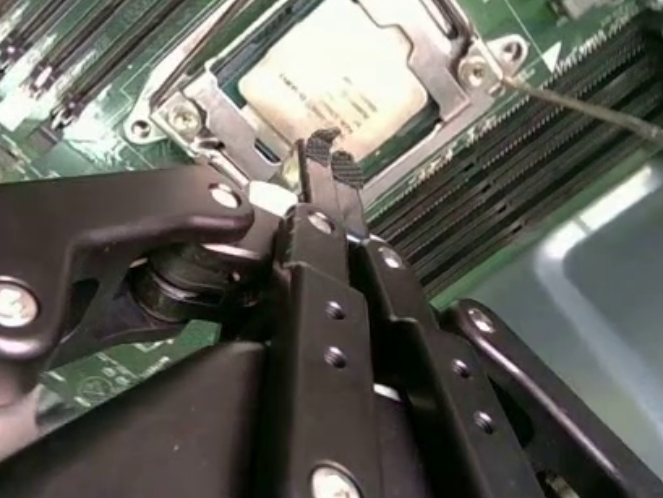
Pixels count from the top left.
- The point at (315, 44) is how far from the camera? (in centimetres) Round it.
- 17 cm.
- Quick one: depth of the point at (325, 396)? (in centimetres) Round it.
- 8 cm.
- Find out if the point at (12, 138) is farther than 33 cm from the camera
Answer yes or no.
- No.
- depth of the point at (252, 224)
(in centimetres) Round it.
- 12 cm.
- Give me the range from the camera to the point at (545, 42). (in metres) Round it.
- 0.19 m.
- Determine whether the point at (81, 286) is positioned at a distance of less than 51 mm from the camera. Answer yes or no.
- No.
